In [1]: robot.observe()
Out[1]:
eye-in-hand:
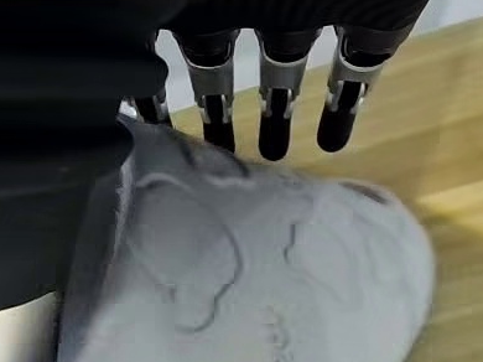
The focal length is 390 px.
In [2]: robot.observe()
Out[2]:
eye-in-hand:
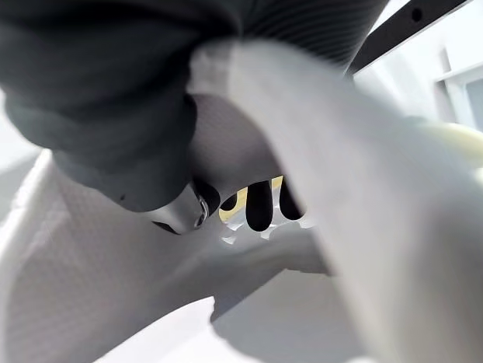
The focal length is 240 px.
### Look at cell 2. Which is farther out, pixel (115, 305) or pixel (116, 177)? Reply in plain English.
Comparing how far pixel (115, 305) and pixel (116, 177) are from the camera, the farther is pixel (115, 305).

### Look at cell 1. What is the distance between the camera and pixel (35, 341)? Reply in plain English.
Pixel (35, 341) appears at a camera distance of 7 centimetres.

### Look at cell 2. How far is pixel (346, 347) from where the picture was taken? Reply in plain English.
Looking through the camera, pixel (346, 347) is about 10 centimetres away.

